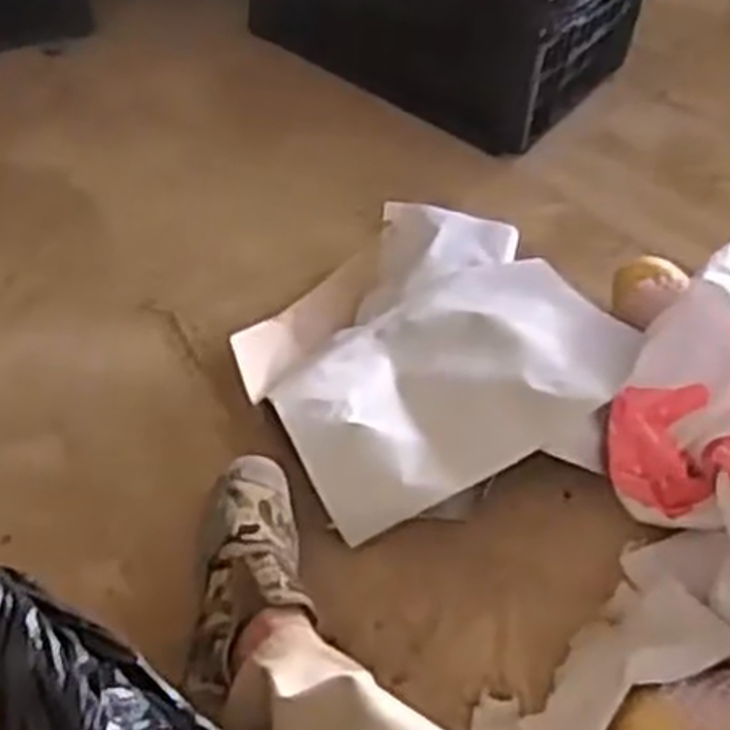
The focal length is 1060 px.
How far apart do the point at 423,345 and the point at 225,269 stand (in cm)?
28.6

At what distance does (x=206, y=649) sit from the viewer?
34.34 inches

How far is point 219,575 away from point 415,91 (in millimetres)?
768

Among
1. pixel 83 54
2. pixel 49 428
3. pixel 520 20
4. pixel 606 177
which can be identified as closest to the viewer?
pixel 49 428

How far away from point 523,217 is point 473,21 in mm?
254

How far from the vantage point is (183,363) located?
3.783 ft

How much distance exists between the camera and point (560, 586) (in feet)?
3.32

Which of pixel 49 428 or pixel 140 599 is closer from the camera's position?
pixel 140 599

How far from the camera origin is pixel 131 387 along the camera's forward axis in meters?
1.12

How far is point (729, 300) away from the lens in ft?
3.18

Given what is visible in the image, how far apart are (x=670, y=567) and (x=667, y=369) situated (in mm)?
177

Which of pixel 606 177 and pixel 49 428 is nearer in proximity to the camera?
pixel 49 428

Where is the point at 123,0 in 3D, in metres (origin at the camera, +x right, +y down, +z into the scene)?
(-0.372, -0.561, 1.588)

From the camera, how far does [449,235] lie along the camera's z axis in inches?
49.16

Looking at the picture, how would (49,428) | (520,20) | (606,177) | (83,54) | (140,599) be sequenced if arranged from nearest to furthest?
(140,599), (49,428), (520,20), (606,177), (83,54)

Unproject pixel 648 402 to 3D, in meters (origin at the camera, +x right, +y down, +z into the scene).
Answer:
(0.265, 0.034, 1.004)

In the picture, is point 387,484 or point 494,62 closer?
point 387,484

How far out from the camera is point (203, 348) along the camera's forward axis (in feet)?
3.84

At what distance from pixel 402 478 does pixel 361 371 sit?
0.13m

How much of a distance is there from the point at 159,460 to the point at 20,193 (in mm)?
436

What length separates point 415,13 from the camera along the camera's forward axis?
1320mm

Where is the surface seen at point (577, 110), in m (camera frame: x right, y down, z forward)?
(0.303, -0.362, 1.488)

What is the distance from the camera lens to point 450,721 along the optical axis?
0.90 meters
